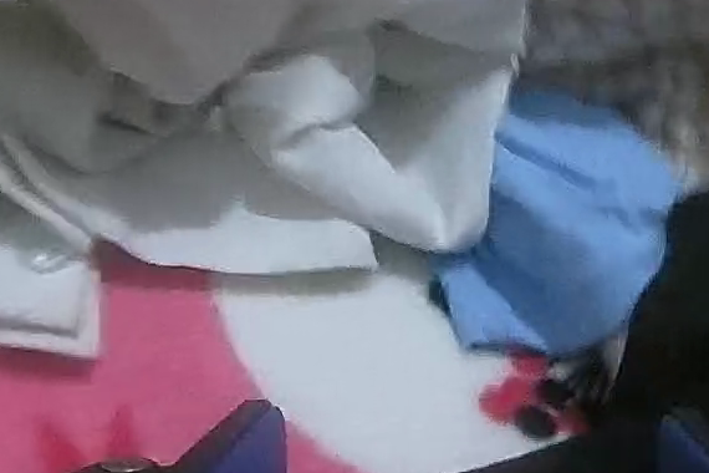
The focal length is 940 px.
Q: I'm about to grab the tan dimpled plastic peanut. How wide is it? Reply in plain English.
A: I can't tell, because I don't see any tan dimpled plastic peanut.
Q: How much is the width of the blue garment? Reply in plain English.
A: The blue garment: about 1.6 inches.
